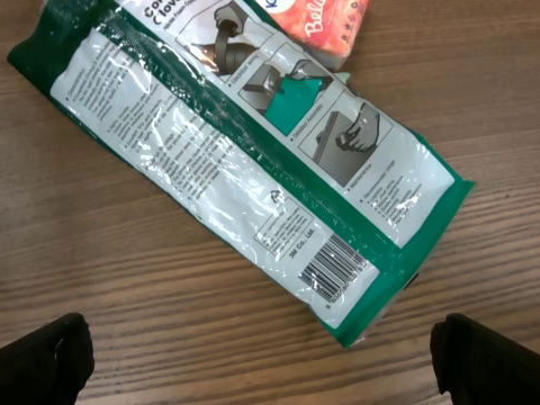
Query: how far to the package at (325,190) from the fingertips
Result: 14.1 cm.
